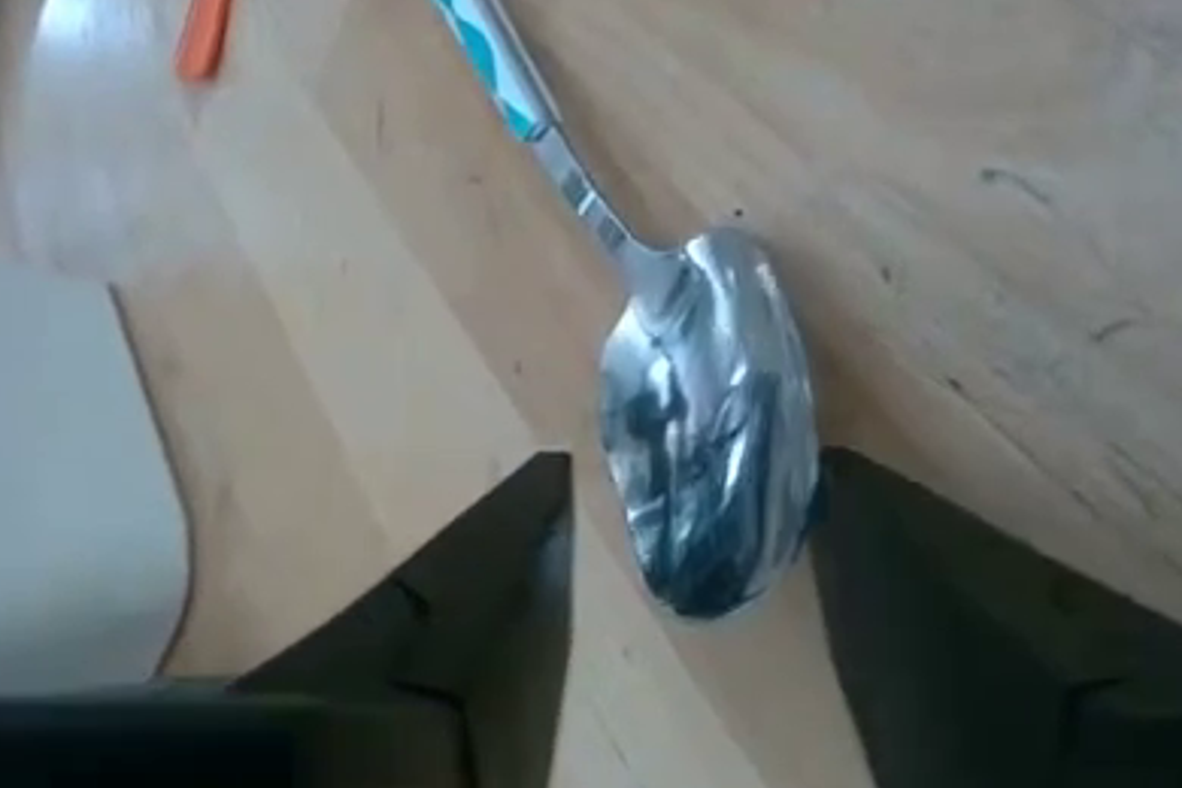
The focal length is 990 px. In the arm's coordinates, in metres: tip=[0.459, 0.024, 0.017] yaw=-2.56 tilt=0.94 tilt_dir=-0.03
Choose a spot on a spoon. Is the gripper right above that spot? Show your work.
Spoon: pixel (704, 422)
Spot straight below the gripper: (680, 481)
Gap right in the picture ~ 0.003 m
Gap up in the picture ~ 0.006 m
Picture right, in the arm's axes = (cos(yaw), sin(yaw)) = (cos(-2.56), sin(-2.56)) = (-0.836, -0.549)
Picture up, in the arm's axes = (-sin(yaw), cos(yaw)) = (0.549, -0.836)
Move = gap right * picture right + gap up * picture up = 0.003 * (-0.836, -0.549) + 0.006 * (0.549, -0.836) = (0.001, -0.007) m
Target = tip + move = (0.459, 0.024) + (0.001, -0.007) = (0.460, 0.017) m
Length of the move = sqrt(0.001**2 + (-0.007)**2) = 0.007 m
Lined up (within 0.02 m)? 0.007 < 0.02, so yes
